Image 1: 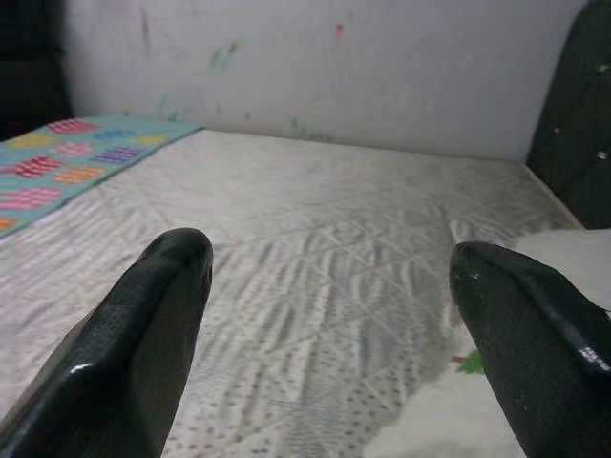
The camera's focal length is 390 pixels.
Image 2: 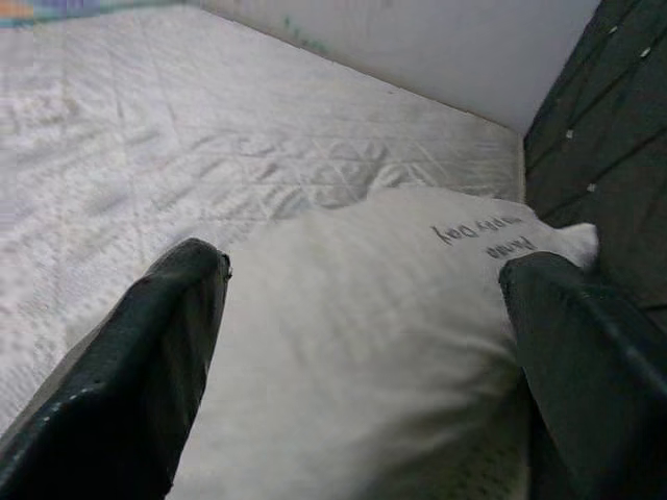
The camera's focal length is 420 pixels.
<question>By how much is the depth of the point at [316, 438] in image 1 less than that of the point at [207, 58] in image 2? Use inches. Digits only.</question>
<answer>25.9</answer>
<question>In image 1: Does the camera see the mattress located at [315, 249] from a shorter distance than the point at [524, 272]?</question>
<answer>no</answer>
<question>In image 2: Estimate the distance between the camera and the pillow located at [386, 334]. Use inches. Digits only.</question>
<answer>13.5</answer>
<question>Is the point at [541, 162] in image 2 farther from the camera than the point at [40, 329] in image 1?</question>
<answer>yes</answer>
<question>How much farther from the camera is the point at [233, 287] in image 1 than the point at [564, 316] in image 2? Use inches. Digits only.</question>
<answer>22.4</answer>
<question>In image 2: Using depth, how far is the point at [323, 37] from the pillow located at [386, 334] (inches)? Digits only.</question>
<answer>47.5</answer>
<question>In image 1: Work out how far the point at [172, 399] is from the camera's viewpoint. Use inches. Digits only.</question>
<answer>3.1</answer>
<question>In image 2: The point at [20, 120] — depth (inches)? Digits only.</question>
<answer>27.6</answer>
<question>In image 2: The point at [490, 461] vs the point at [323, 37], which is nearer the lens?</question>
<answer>point at [490, 461]</answer>
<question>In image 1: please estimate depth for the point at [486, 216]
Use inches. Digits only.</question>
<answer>37.0</answer>
